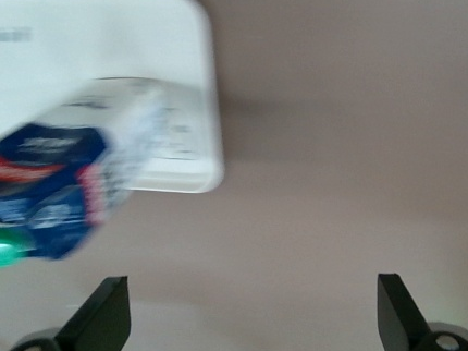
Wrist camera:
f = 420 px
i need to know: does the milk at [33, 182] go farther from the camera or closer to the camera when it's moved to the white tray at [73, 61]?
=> Farther.
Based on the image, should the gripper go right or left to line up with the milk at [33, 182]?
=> Left.
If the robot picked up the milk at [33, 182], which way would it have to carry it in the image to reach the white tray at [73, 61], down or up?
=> Up.
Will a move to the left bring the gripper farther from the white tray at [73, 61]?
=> No.
